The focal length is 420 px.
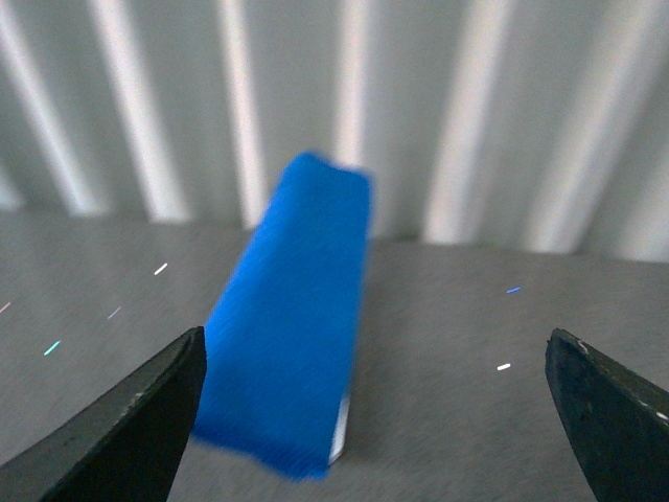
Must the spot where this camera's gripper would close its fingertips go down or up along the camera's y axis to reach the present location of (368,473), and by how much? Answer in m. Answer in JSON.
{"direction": "down", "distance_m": 0.156}

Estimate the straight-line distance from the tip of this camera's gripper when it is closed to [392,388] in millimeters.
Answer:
331

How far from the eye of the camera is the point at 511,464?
1.152 feet

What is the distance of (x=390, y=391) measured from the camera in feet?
1.34

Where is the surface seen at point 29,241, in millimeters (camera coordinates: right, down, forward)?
(-443, -23, 601)

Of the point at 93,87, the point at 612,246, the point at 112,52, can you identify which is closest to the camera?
the point at 112,52

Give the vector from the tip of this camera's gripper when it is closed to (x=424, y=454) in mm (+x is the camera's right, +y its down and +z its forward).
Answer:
(69, 148, 255)

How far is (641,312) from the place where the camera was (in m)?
0.52

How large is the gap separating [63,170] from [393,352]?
582mm

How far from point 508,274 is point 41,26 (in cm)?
69.0

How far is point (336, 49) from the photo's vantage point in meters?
0.52

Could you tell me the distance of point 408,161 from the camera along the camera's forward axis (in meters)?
0.60

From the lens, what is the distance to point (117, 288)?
52.2cm

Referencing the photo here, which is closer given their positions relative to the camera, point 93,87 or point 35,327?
point 35,327

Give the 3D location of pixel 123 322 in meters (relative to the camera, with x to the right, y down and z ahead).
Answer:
(-0.240, 0.075, 0.473)

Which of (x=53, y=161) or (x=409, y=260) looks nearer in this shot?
(x=409, y=260)

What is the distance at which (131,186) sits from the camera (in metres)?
0.70

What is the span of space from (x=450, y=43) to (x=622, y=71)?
0.644ft

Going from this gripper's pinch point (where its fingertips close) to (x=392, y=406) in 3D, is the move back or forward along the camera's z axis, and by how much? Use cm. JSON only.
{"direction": "forward", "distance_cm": 29.3}

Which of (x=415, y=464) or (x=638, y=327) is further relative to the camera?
(x=638, y=327)

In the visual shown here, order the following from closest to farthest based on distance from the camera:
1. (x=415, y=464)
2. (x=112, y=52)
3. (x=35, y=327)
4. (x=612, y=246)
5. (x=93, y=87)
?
(x=415, y=464)
(x=35, y=327)
(x=112, y=52)
(x=93, y=87)
(x=612, y=246)

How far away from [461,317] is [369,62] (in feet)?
1.05

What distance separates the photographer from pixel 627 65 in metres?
0.46

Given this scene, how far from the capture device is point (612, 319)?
503 millimetres

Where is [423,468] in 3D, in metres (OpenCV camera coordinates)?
(0.075, 0.176, 0.347)

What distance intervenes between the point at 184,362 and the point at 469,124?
523 mm

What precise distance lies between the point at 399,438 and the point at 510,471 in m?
0.09
